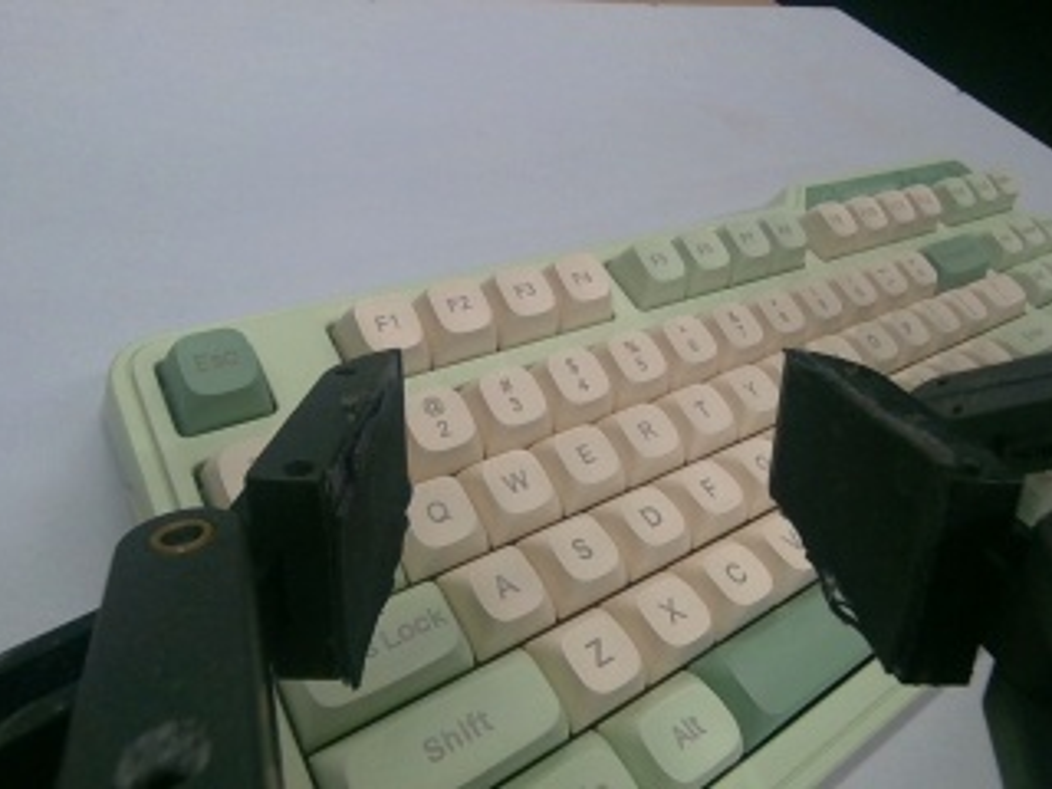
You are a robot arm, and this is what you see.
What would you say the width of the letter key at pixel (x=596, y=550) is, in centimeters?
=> 1.7 centimeters
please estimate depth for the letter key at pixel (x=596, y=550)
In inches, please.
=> 5.6 inches
